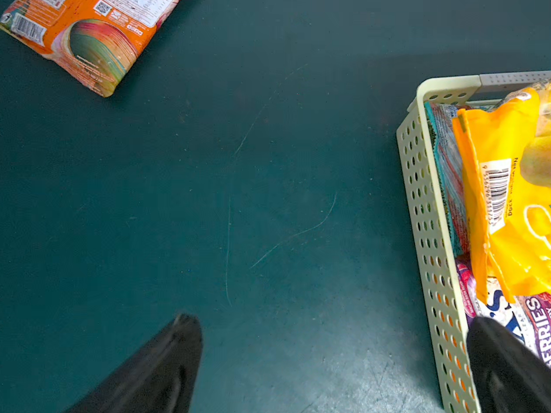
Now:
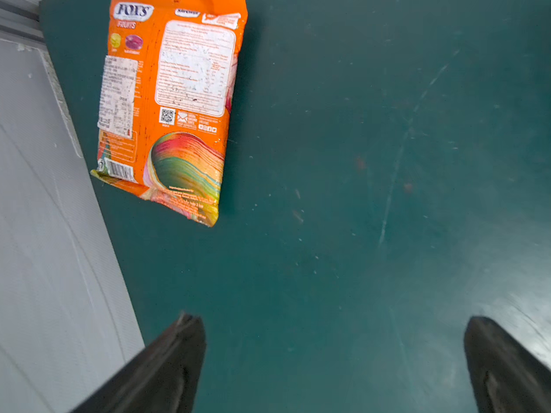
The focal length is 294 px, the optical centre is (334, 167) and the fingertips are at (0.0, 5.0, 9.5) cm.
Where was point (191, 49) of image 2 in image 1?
out of view
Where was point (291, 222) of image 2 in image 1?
[174, 121]
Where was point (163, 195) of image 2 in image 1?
[66, 61]
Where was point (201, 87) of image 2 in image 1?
[142, 3]
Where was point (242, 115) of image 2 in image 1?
[165, 39]
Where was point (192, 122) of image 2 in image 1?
[122, 21]
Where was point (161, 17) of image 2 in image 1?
out of view
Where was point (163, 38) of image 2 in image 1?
out of view
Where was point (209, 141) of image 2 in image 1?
[132, 38]
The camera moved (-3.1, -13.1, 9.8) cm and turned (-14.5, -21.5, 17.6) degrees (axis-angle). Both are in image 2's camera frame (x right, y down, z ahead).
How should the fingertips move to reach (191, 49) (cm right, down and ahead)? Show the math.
Same point in image 1: out of view, so can't triangulate
Estimated depth ≈ 22.4 cm
Right of the camera ≈ -10.9 cm
Down from the camera ≈ -8.5 cm
Offset = (right, down, depth) − fingertips = (-10.9, -8.5, 22.4) − (0.0, 5.0, 9.5) = (-10.9, -13.5, 12.9) cm
Is that point where the fingertips would close? no
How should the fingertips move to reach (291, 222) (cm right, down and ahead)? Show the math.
Same point in image 1: (174, 121)
Lens distortion: small
With the camera's turn undone = (174, 121) rotated by (14.5, 21.5, -17.6) degrees = (276, 84)
Disparity in y = 84 − 222 = -138 px
Pixels from centre = 84 − 167 = -83 px
Depth = (focal length × move down − pixels from centre × move ahead) / disparity = (294 × (-13.1) − (-83) × 9.8) / (-138) = (-3851.4 − (-813.4)) / (-138) = -3038 / (-138) = 22.0 cm
Right of the camera ≈ -3.2 cm
Down from the camera ≈ 3.9 cm
Offset = (right, down, depth) − fingertips = (-3.2, 3.9, 22.0) − (0.0, 5.0, 9.5) = (-3.2, -1.1, 12.5) cm
Is that point where the fingertips would close? no
